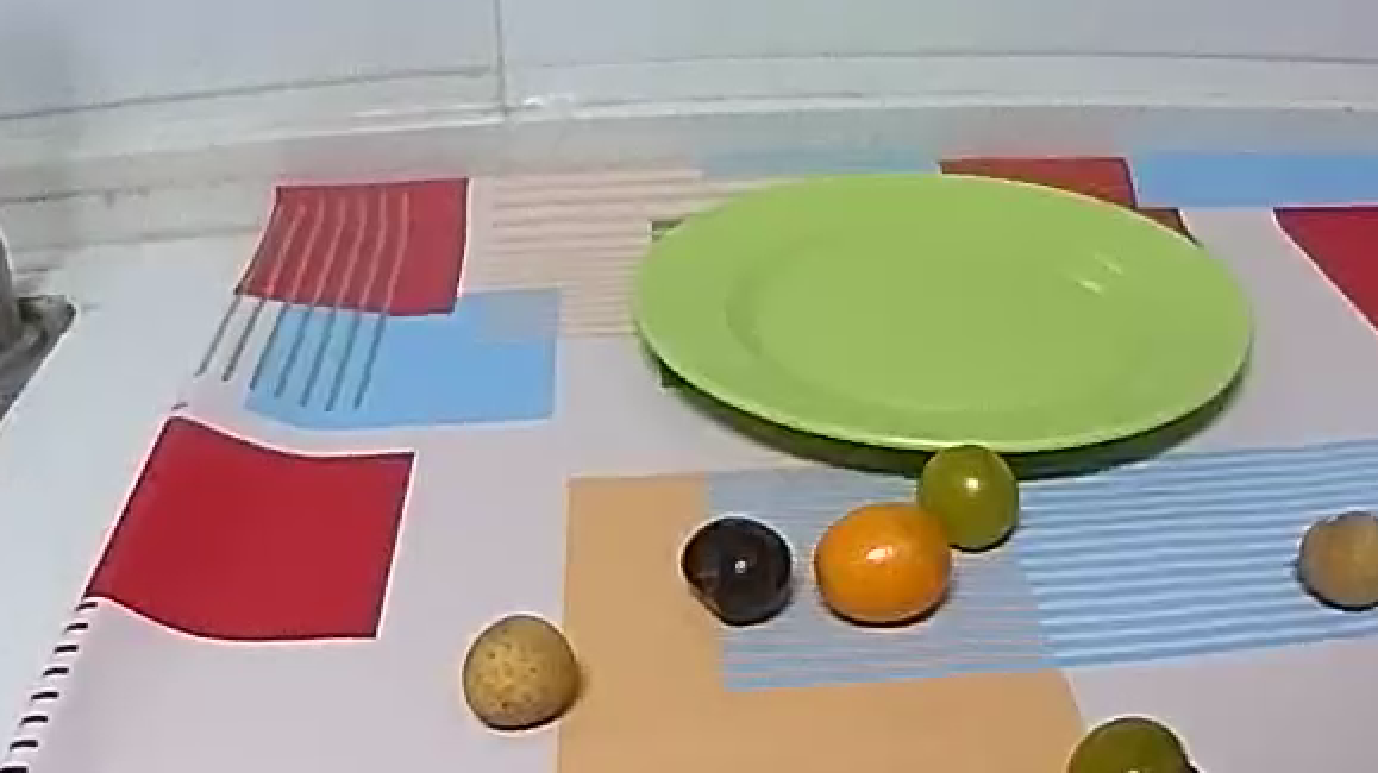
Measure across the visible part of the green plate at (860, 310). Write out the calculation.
True size ≈ 21.3 cm
Opposite edges: (633, 305), (1247, 322)
Size in the image = √((1247 − 633)² + (322 − 305)²) = 614 px
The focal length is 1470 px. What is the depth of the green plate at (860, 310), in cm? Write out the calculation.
Depth = focal length × true size ÷ size in the image = 1470 × 21.3 ÷ 614 = 51.0 cm
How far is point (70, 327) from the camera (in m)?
0.574
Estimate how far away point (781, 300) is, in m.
0.529
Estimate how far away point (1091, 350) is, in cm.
49.0
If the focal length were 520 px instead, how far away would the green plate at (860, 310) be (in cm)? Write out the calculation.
Depth = focal length × true size ÷ size in the image = 520 × 21.3 ÷ 614 = 18.0 cm
